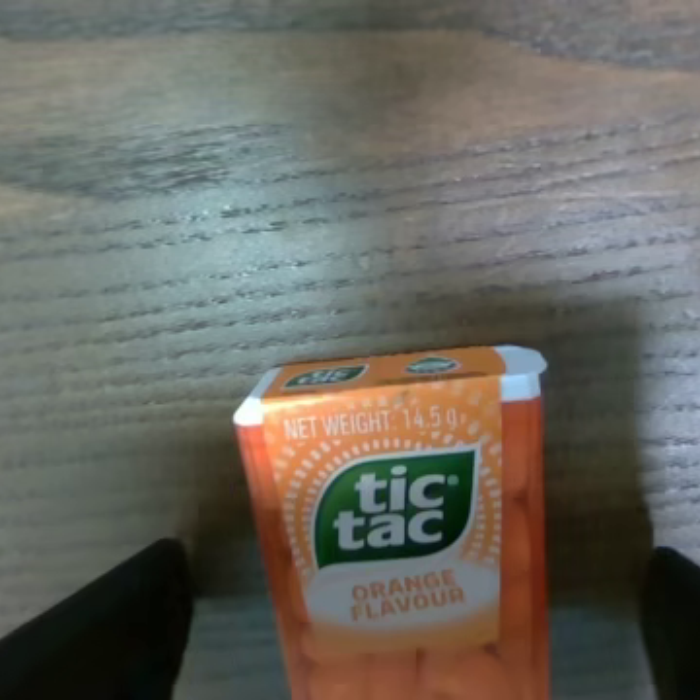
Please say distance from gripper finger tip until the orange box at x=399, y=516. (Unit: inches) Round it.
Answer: 1 inch
